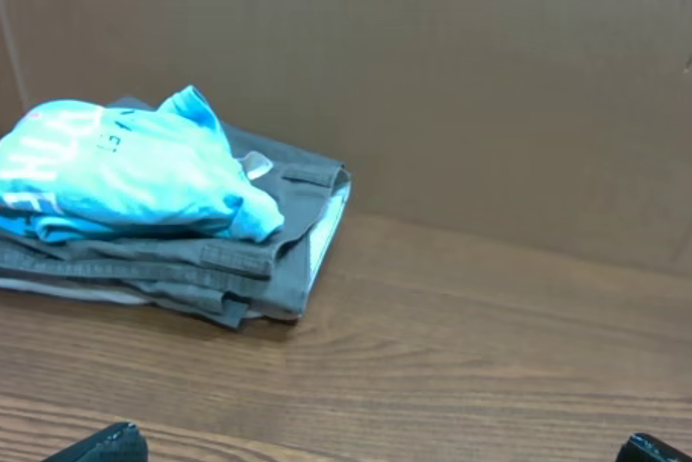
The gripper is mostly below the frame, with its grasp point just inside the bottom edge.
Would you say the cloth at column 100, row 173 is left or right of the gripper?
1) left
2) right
1
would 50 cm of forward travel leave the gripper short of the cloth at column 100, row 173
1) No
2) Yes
1
